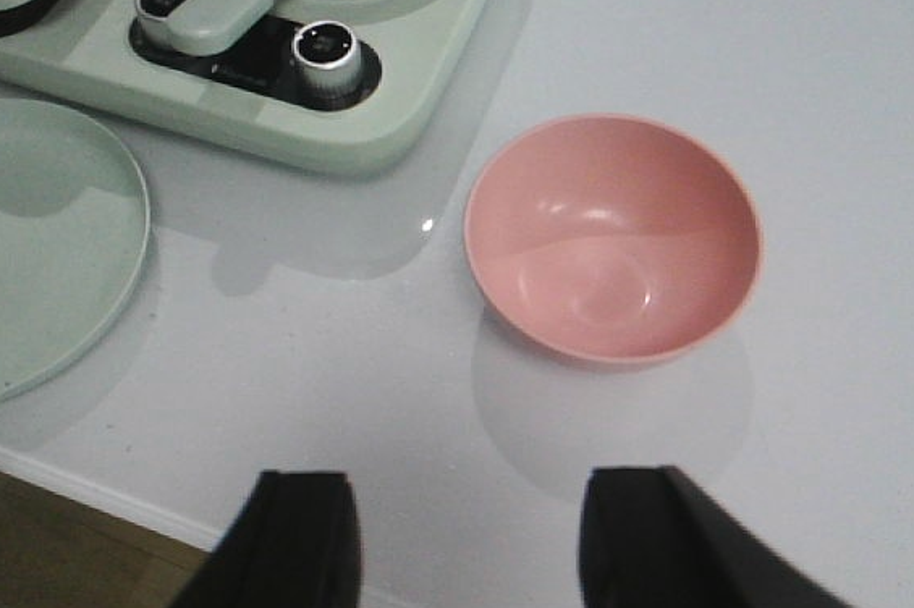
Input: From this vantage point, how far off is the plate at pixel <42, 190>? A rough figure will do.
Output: 43 centimeters.
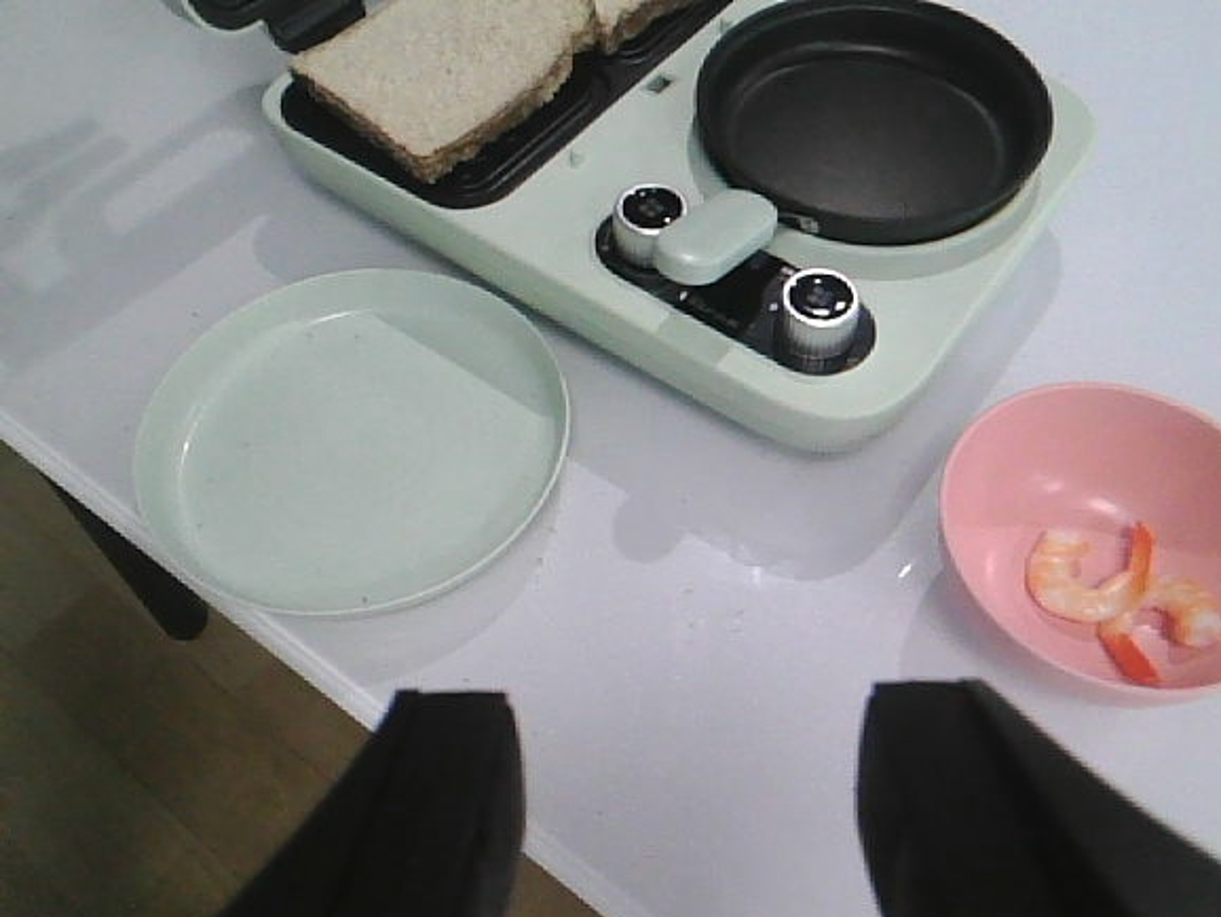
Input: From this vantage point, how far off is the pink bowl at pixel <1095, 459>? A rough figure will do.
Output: 43 centimeters.
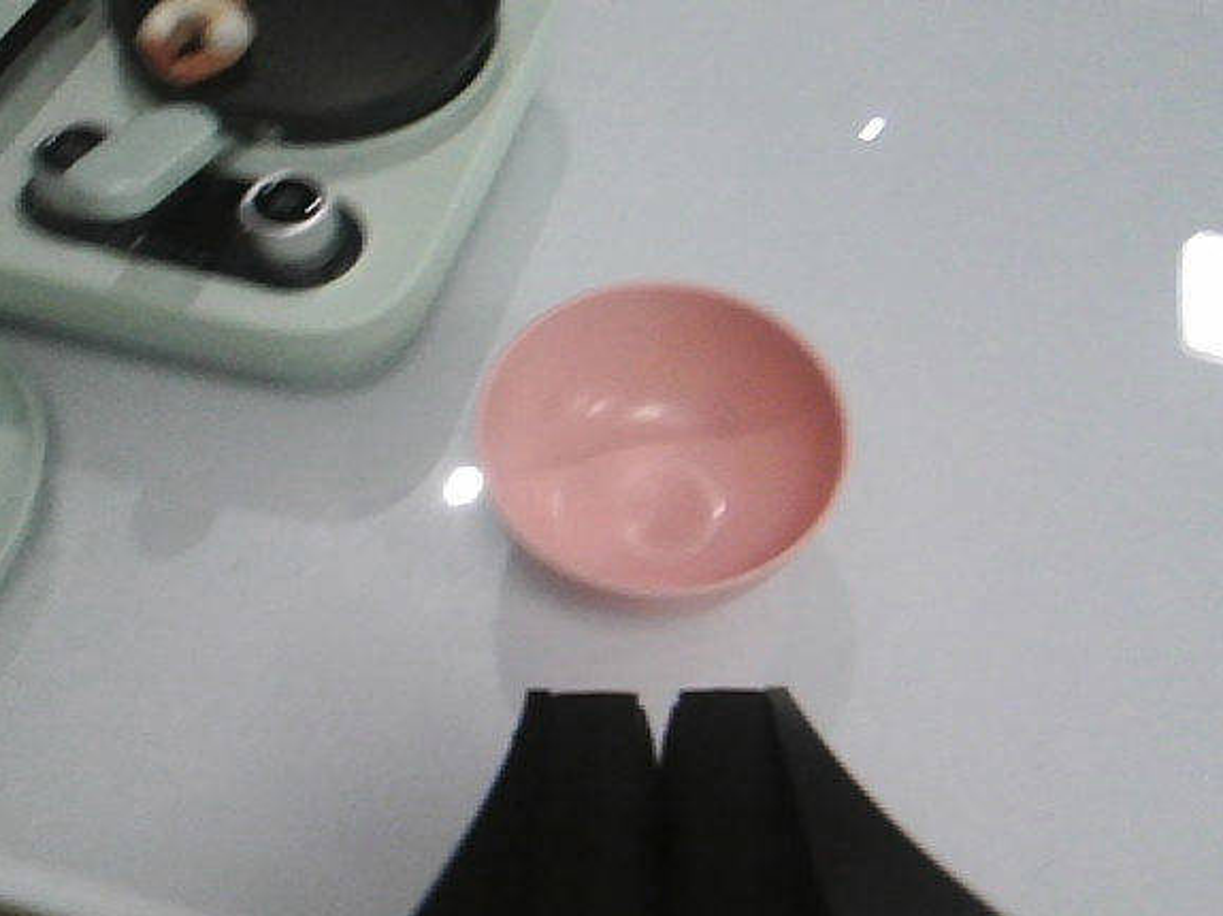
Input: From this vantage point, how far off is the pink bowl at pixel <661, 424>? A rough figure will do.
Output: 43 centimeters.
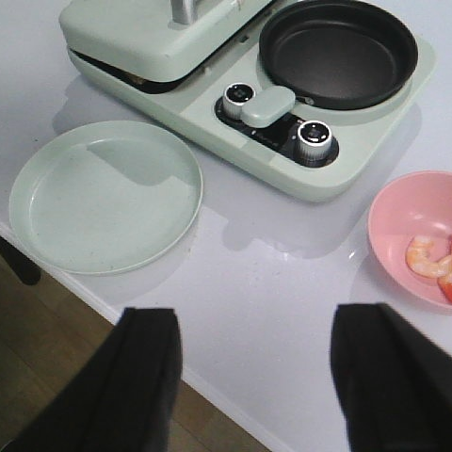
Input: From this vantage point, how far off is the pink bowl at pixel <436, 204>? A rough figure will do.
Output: 43 centimeters.
